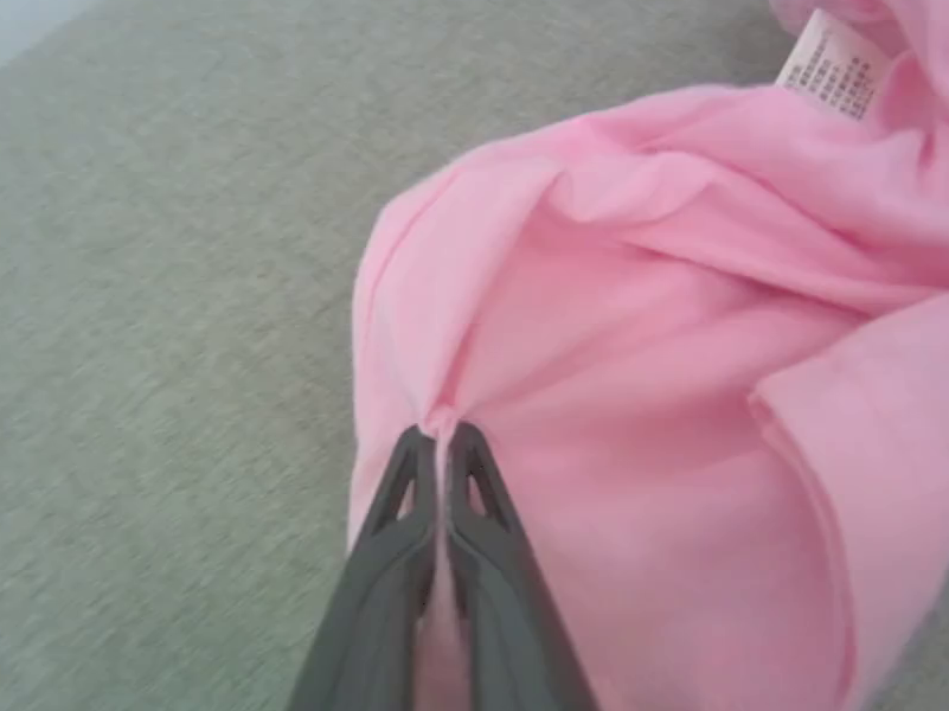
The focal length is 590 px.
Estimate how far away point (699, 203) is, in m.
0.118
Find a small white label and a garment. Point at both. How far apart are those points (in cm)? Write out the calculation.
Small white label: pixel (837, 64), depth ≈ 13.2 cm
Garment: pixel (752, 301), depth ≈ 12.3 cm
Offset across the image ≈ 6.2 cm
Depth offset = 13.2 − 12.3 = 0.9 cm
Total distance = √(offset across the image² + depth offset²) = √(6.2² + 0.9²) = 6.3 cm
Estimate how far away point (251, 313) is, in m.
0.152
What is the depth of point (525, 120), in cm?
17.5
